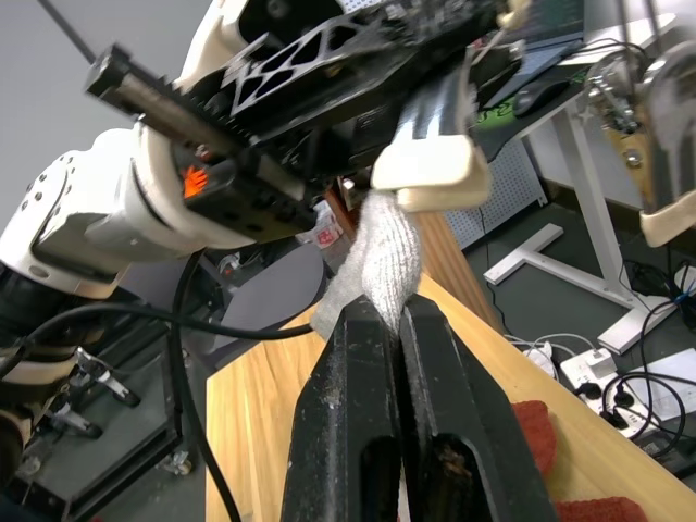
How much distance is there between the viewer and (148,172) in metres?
0.141

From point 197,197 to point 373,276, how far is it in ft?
0.219

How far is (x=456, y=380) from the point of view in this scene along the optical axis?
0.065 m

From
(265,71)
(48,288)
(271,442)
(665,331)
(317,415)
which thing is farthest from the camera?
(665,331)

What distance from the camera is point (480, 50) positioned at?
9.5 cm

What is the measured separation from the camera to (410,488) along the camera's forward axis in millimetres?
64

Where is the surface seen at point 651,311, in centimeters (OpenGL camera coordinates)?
(71.1, -13.3, -98.0)

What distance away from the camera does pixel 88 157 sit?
19.7 cm

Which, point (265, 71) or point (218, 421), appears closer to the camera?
point (265, 71)

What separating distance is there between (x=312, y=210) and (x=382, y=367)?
89 millimetres

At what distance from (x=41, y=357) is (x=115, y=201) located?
0.405 feet

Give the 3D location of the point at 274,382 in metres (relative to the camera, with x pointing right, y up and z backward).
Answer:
(-0.089, -0.154, -0.514)

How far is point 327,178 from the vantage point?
0.500 feet

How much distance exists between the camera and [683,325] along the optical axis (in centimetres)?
94.8

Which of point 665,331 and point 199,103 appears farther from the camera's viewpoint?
point 665,331

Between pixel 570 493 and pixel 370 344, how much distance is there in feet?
0.857

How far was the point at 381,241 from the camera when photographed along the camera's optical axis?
0.095 m

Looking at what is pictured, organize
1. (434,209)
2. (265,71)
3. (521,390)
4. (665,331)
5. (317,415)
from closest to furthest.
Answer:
(317,415), (434,209), (265,71), (521,390), (665,331)

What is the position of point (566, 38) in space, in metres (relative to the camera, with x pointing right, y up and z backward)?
(0.488, 0.484, -0.940)

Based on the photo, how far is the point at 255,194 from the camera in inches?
4.93

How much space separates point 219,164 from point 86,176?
103 mm

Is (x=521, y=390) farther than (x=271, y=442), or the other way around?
(x=271, y=442)

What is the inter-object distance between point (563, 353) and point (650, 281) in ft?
0.922
